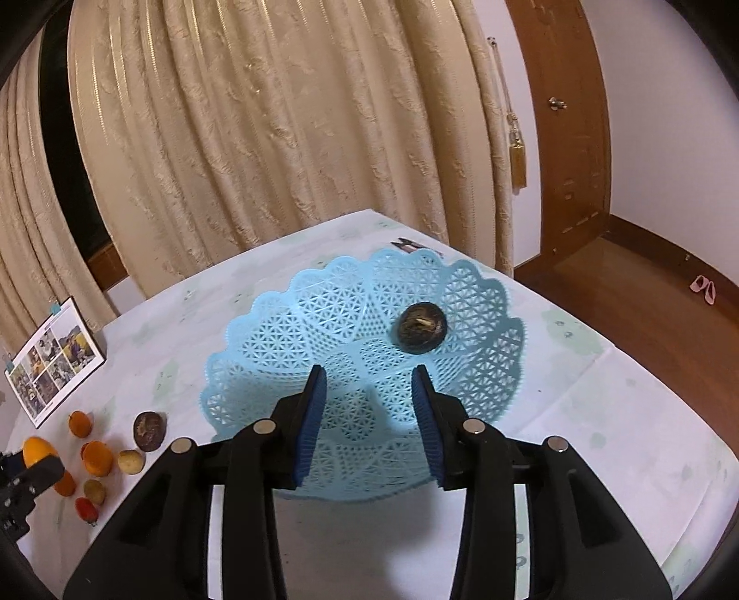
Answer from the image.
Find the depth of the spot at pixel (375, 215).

Approx. 51.6 cm.

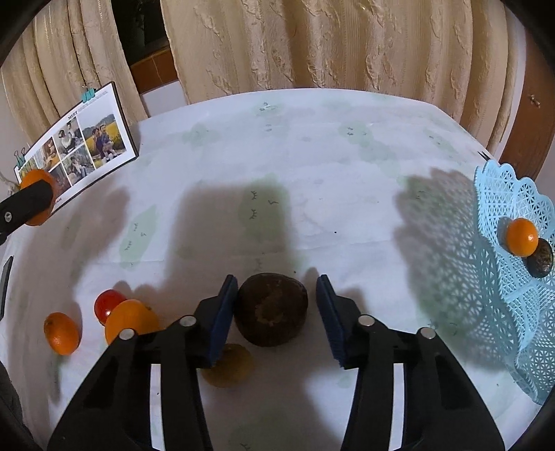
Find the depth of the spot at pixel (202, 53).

Approx. 39.8 cm.

